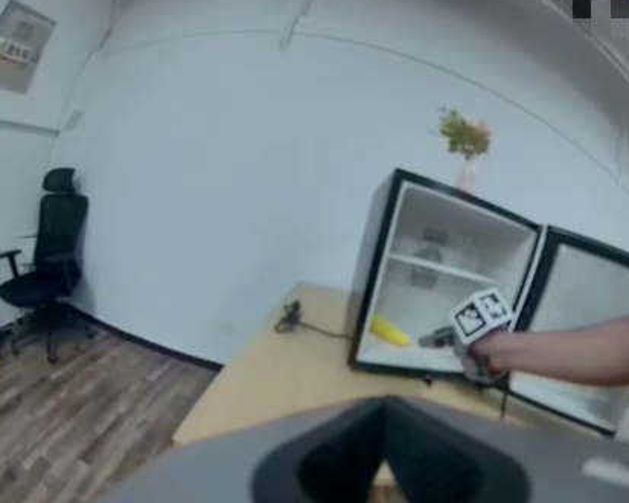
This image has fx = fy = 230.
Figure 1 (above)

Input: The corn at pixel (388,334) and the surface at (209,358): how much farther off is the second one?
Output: roughly 0.850 m
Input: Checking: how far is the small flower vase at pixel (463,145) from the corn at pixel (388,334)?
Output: roughly 0.600 m
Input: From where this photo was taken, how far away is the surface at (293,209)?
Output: roughly 1.221 m
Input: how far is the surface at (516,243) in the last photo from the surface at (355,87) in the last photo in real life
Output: roughly 1.127 m
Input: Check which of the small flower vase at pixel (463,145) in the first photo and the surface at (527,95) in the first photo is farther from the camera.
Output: the surface at (527,95) in the first photo
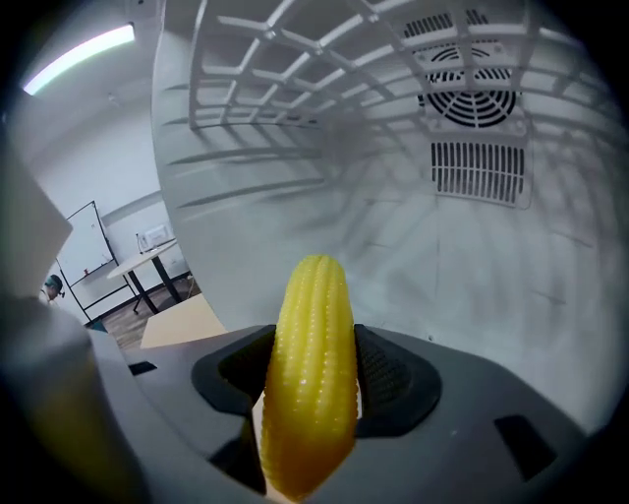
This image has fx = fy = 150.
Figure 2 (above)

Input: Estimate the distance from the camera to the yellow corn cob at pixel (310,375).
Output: roughly 0.063 m
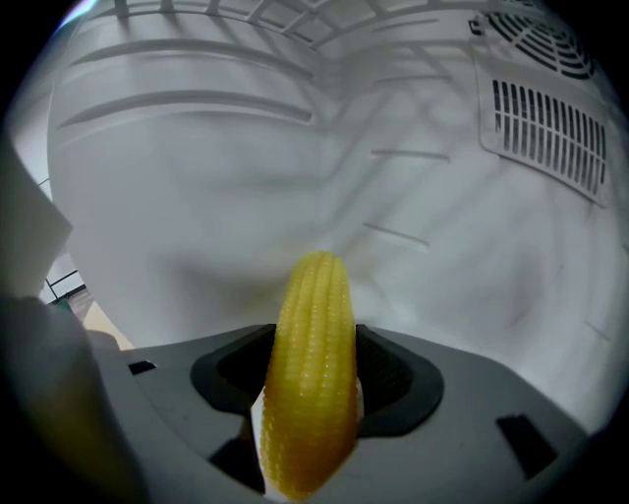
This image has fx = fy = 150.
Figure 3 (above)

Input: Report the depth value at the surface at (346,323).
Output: roughly 0.089 m
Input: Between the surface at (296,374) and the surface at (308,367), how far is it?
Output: roughly 0.008 m
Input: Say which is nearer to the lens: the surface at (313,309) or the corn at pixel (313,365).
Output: the corn at pixel (313,365)
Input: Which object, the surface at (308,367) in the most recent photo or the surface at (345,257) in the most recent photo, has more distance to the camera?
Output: the surface at (345,257) in the most recent photo
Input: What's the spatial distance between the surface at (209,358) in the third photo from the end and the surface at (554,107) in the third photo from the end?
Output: roughly 2.899 m
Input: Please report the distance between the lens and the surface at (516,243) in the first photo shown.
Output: roughly 0.450 m
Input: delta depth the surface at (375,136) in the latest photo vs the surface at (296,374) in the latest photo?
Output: roughly 0.022 m
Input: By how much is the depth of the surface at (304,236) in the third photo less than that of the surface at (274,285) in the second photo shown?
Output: 0.048 m
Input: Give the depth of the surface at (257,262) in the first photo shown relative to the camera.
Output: roughly 1.281 m
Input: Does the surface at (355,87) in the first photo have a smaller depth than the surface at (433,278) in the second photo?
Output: no
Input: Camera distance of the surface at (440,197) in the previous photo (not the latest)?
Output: roughly 0.110 m
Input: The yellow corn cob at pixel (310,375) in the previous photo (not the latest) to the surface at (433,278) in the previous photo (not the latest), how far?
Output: roughly 0.158 m
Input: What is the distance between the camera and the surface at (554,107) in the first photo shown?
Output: roughly 0.908 m
